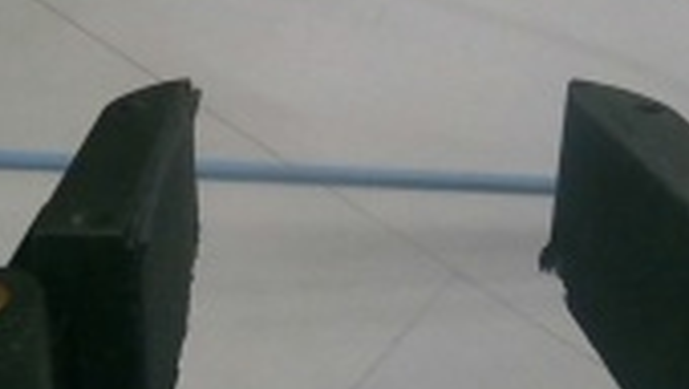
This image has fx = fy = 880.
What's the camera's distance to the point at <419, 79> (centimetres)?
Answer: 25.8
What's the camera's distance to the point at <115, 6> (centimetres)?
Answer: 28.5
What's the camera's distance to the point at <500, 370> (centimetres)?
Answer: 20.2
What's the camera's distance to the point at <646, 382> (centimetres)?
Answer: 8.5
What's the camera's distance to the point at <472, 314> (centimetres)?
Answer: 21.1
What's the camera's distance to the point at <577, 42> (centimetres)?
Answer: 26.5
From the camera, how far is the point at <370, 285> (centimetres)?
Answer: 21.7
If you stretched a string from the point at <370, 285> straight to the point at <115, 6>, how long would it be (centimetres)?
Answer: 13.6
